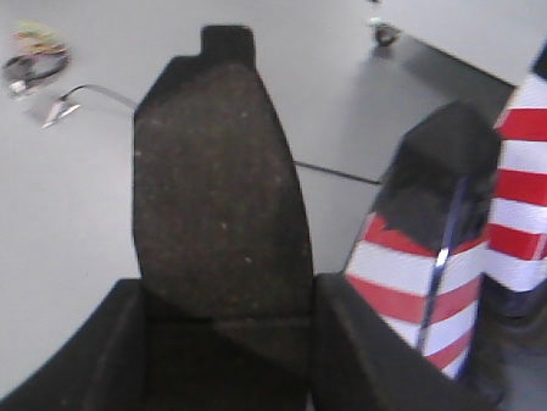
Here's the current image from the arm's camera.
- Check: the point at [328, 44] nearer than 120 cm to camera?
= No.
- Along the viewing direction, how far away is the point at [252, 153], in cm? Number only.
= 12.0
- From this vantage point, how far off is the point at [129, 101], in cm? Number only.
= 166.0
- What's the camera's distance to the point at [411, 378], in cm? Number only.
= 8.9
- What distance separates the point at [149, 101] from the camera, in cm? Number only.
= 12.2
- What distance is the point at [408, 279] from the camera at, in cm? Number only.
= 80.5
